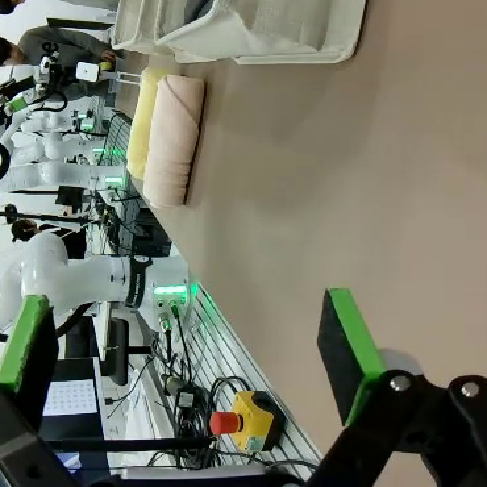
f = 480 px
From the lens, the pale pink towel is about 73.4 cm away.
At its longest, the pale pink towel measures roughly 21.1 cm.
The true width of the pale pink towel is 7.3 cm.
